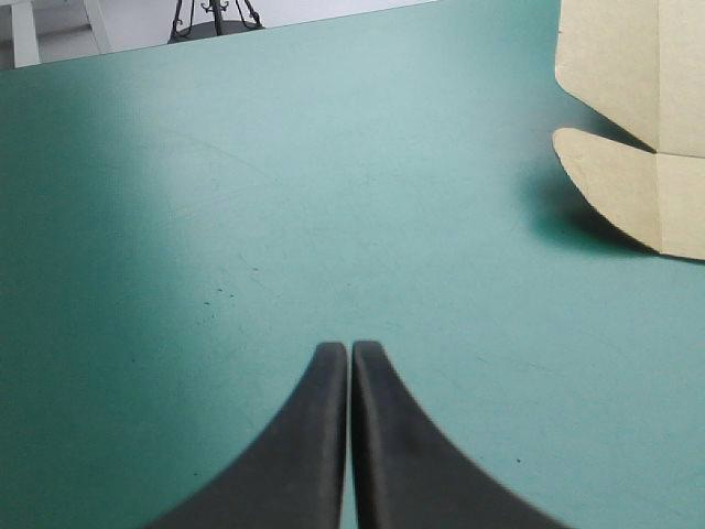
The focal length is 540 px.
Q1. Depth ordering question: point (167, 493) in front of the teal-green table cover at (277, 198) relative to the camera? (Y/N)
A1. Y

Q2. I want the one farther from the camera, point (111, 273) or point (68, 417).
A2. point (111, 273)

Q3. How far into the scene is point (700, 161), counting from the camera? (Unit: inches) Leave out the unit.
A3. 18.0

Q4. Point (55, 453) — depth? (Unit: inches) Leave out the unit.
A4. 12.3

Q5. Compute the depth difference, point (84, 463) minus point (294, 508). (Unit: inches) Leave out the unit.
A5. 9.7

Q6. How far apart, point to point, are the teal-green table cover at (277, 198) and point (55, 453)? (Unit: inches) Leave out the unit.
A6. 9.7

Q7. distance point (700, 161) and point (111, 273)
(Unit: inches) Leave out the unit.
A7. 18.9

